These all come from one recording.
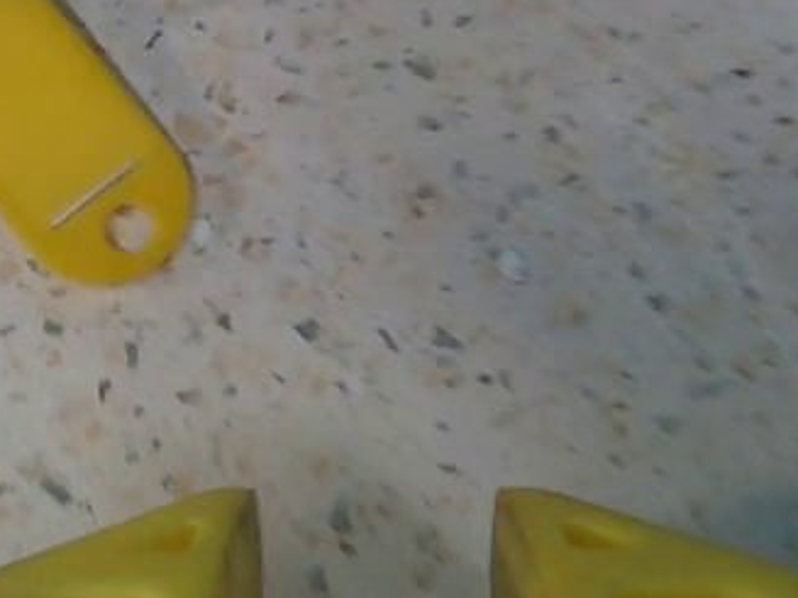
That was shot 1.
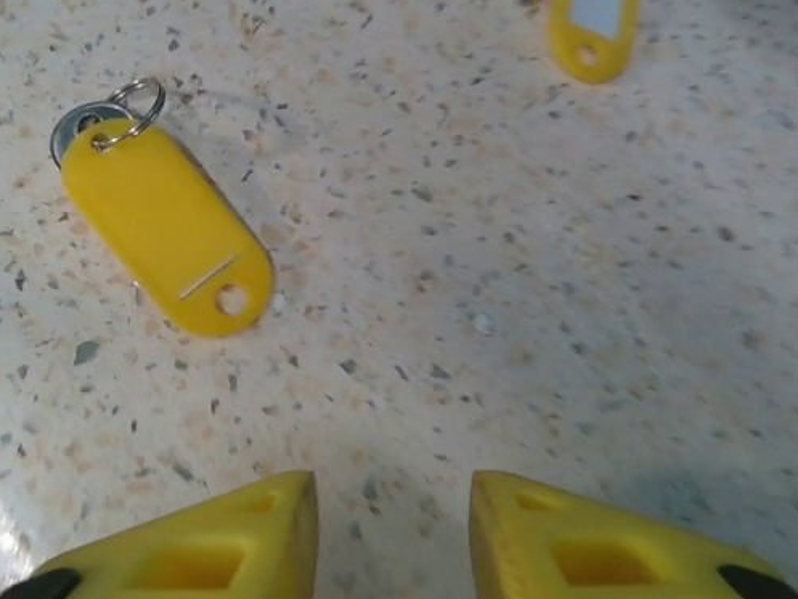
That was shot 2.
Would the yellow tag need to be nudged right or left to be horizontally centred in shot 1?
Right.
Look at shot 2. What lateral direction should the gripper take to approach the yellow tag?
Left.
